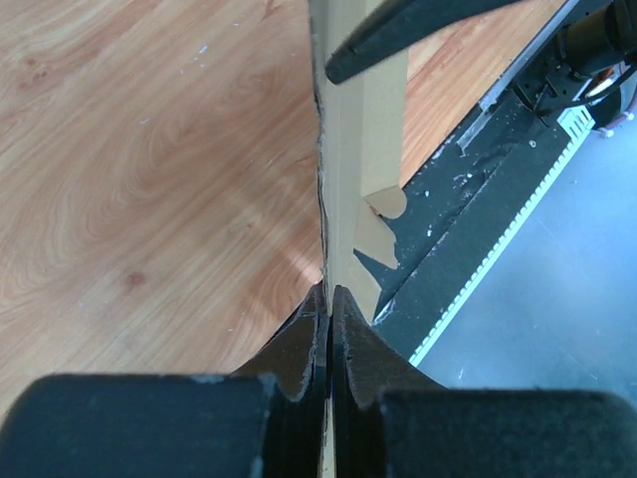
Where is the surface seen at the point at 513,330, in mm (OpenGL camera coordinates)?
(214, -100, -462)

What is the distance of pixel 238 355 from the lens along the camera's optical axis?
36.8 cm

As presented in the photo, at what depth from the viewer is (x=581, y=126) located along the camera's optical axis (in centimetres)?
50.4

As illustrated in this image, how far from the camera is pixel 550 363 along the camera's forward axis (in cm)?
47.9

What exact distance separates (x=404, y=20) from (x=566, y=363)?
52.3 centimetres

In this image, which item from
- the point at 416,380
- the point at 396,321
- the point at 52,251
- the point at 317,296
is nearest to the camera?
the point at 416,380

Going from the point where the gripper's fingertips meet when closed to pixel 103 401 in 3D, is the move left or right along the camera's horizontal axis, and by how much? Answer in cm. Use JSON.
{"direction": "left", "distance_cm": 2.0}

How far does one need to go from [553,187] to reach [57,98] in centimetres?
49.7

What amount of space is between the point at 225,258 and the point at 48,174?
0.14 m

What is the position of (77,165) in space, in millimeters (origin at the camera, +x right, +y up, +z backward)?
(-183, 55, -331)

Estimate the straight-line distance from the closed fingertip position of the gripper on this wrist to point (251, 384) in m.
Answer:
0.12

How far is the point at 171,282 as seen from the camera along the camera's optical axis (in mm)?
352

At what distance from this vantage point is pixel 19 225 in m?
0.32

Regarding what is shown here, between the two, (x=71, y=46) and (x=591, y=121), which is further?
(x=591, y=121)

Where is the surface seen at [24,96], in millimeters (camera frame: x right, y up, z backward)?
(-215, 104, -321)

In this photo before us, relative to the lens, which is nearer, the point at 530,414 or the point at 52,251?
the point at 530,414

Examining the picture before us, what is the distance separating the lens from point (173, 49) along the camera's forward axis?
1.169 ft

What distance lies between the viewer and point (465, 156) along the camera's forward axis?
0.45m

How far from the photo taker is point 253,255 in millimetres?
374

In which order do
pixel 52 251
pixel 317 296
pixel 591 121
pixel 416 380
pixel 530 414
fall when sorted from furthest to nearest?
1. pixel 591 121
2. pixel 52 251
3. pixel 317 296
4. pixel 416 380
5. pixel 530 414

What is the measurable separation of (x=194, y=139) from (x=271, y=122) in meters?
0.07

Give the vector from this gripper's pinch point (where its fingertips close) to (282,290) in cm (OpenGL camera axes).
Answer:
(-3.6, -2.7, -23.3)

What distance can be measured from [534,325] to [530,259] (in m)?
0.07

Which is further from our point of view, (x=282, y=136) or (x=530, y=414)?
(x=282, y=136)

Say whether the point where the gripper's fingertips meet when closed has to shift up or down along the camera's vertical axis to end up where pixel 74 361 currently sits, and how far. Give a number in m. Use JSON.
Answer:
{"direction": "down", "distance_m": 0.074}

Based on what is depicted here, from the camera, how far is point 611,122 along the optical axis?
1.692ft

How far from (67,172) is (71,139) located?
0.03 m
